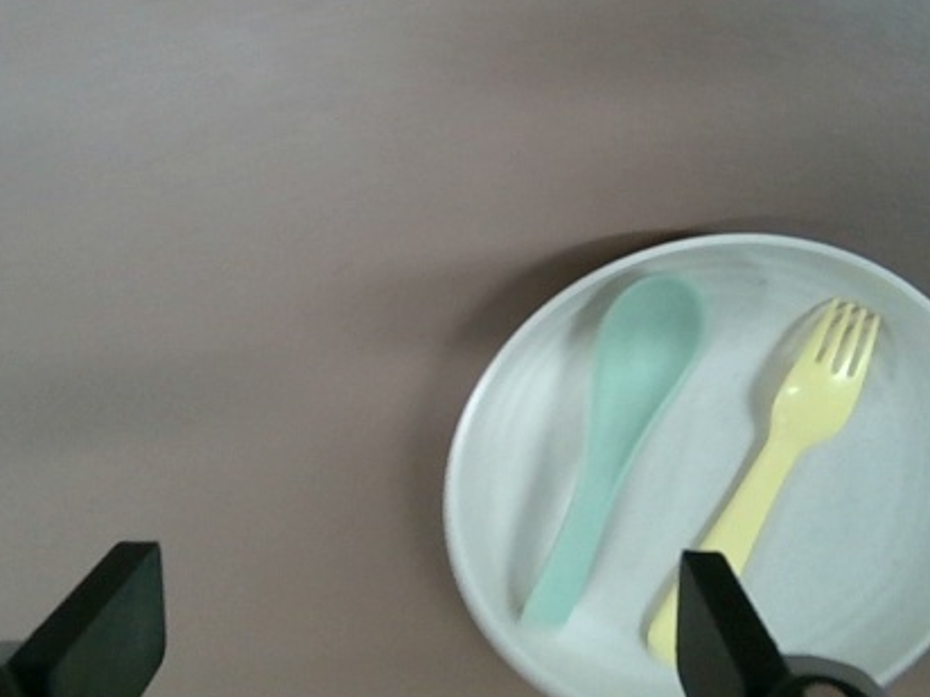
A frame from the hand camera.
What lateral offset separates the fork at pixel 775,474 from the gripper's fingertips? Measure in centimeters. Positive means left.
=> -12
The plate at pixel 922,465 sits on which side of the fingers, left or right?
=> right
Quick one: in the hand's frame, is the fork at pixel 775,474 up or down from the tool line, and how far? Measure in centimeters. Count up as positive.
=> -3
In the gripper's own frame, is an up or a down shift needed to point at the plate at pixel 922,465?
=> down
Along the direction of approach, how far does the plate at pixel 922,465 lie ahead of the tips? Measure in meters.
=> 0.17
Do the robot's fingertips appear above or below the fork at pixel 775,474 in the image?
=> below
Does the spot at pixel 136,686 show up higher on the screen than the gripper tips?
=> no
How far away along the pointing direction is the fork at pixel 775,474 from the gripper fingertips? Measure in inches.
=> 6
